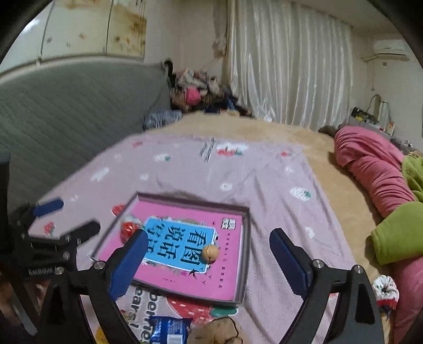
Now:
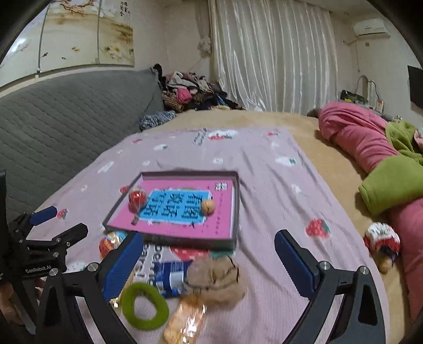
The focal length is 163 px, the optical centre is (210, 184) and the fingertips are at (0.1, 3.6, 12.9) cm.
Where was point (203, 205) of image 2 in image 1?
[205, 253]
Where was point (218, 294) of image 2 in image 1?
out of view
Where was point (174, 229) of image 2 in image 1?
[172, 276]
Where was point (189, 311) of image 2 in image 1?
out of view
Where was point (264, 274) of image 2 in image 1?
[269, 341]
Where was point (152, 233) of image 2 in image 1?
[146, 280]
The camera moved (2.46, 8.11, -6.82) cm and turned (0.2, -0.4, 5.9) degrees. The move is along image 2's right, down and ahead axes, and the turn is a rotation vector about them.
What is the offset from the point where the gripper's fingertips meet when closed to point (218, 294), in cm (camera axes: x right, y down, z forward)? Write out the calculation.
Match in image 1: out of view, so can't triangulate
Estimated depth: about 15.6 cm
Right of the camera: about 1.0 cm
Down from the camera: about 12.6 cm
From the fingertips = (right, down, depth) - fingertips = (1.0, 12.6, 15.6) - (0.1, 3.6, 12.9) = (0.9, 9.0, 2.7) cm
Between the fingers? no
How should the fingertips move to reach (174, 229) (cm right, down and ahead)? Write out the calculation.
Match in image 1: (172, 276)
Lens distortion: too large to triangulate
Estimated depth: about 32.8 cm
Right of the camera: about -7.4 cm
Down from the camera: about 9.4 cm
From the fingertips = (right, down, depth) - fingertips = (-7.4, 9.4, 32.8) - (0.1, 3.6, 12.9) = (-7.5, 5.8, 19.9) cm
Between the fingers? no
